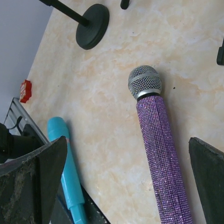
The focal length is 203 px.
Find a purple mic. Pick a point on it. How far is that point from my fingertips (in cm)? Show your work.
Where the fingertips would meet: at (127, 141), depth ≈ 14.9 cm
Purple mic: at (161, 149), depth ≈ 25.6 cm
Ahead = object depth - fingertip depth = 25.6 - 14.9 = 10.7 cm
Right of the fingertips ≈ 4.0 cm
Down from the fingertips ≈ 2.5 cm
Straight-line distance = √(ahead² + right² + down²) = √(10.7² + 4.0² + 2.5²) = 11.7 cm
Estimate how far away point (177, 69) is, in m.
0.305
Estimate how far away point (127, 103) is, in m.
0.361
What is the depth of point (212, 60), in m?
0.270
